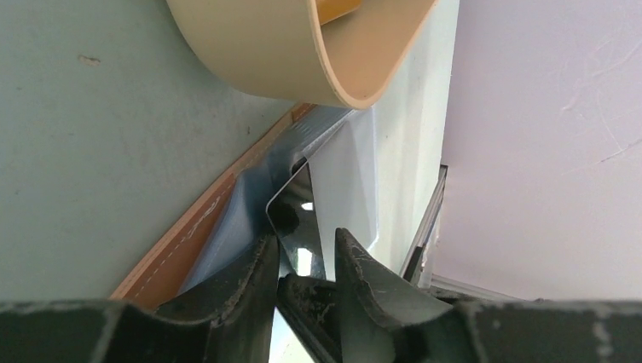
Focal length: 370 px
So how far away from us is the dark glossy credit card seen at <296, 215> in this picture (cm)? 14.3 cm.
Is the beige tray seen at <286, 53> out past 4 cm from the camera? Yes.
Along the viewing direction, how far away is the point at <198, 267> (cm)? 11.0 cm.
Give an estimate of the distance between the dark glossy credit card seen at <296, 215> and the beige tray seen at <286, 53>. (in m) 0.077 m.
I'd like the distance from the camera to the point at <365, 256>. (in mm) 108 mm.
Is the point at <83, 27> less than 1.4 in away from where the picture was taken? No.
